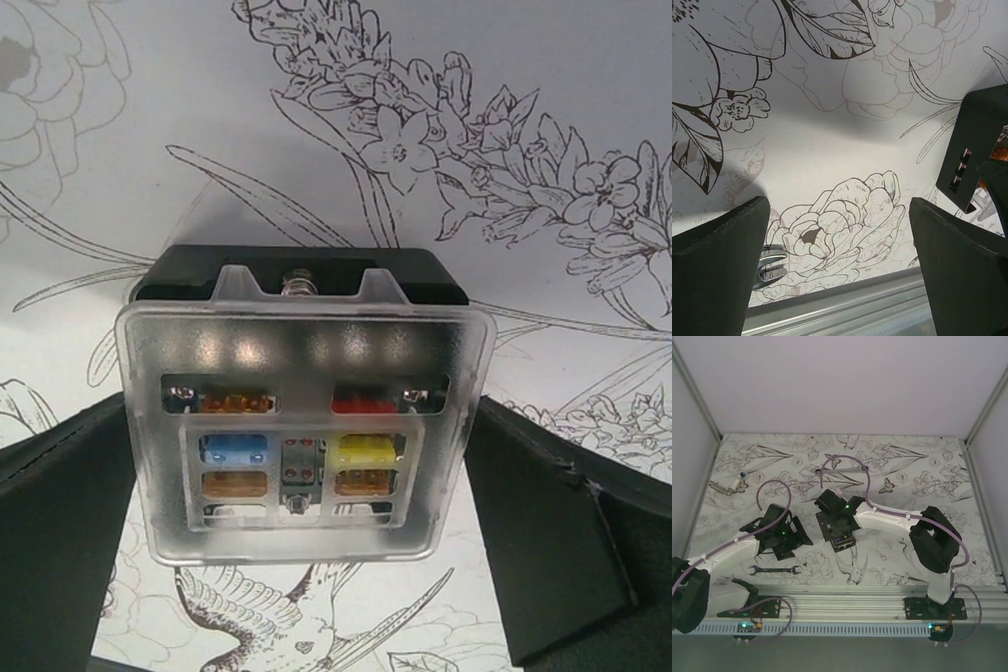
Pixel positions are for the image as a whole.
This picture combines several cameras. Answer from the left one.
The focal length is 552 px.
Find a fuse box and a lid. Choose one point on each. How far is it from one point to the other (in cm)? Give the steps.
Fuse box: at (302, 420), depth ≈ 13.8 cm
Lid: at (302, 518), depth ≈ 15.4 cm
Gap across the image ≈ 3.0 cm
Depth gap = 15.4 - 13.8 = 1.6 cm
Straight-line distance = √(gap across the image² + depth gap²) = √(3.0² + 1.6²) = 3.4 cm
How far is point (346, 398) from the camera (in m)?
0.135
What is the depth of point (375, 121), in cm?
15.0
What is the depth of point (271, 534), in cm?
15.5
